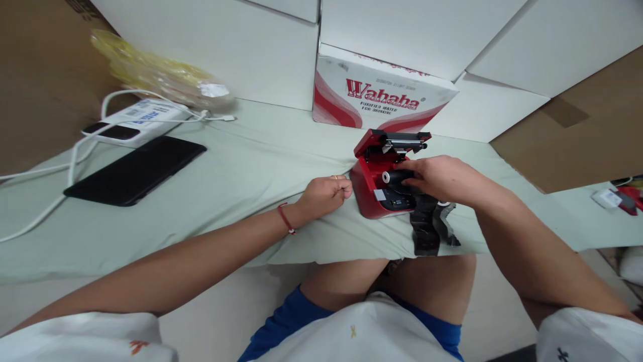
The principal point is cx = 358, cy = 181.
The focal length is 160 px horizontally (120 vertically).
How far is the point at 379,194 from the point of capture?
0.252 metres

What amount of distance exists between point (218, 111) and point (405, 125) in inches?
19.06

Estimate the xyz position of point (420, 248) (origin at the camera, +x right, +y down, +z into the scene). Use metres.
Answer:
(0.123, 0.176, 0.315)

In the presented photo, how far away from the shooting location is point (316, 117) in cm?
43.5

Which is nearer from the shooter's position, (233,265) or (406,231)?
(233,265)

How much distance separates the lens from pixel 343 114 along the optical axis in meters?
0.430

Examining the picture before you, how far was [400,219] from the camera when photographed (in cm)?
34.8

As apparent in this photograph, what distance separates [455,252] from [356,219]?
234 mm

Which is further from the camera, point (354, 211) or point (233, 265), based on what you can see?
point (354, 211)

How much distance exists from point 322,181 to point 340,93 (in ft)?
0.949

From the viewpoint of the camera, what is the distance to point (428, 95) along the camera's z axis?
1.271ft

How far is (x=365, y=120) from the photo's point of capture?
456mm

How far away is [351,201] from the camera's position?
339 mm

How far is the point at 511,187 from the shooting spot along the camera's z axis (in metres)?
0.613

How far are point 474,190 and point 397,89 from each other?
13.85 inches

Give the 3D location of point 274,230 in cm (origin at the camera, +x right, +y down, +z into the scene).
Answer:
(-12.0, 9.3, 22.5)

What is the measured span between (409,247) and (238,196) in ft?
1.138

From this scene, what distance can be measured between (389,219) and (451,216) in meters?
0.170

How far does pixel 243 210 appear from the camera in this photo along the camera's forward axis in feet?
0.900

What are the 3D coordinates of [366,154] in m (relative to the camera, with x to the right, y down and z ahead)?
(0.015, -0.067, 0.306)
